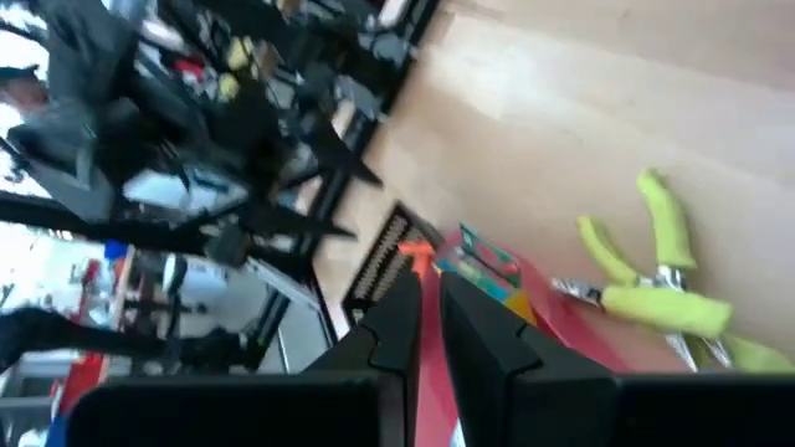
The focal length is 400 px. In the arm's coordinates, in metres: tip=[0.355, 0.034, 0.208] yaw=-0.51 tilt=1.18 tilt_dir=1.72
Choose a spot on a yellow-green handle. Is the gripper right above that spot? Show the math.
Yellow-green handle: pixel (672, 236)
Going straight down, the gripper lands at: (727, 350)
Offset right in the picture ~ -0.009 m
Offset up in the picture ~ 0.069 m
Picture right, in the arm's axes = (cos(yaw), sin(yaw)) = (cos(-0.51), sin(-0.51)) = (0.873, -0.488)
Picture up, in the arm's axes = (-sin(yaw), cos(yaw)) = (0.488, 0.873)
Move = offset right * picture right + offset up * picture up = -0.009 * (0.873, -0.488) + 0.069 * (0.488, 0.873) = (0.026, 0.065) m
Target = tip + move = (0.355, 0.034) + (0.026, 0.065) = (0.381, 0.099) m
Length of the move = sqrt(0.026**2 + 0.065**2) = 0.070 m
Lined up (within 0.02 m)? 0.070 >= 0.02, so no
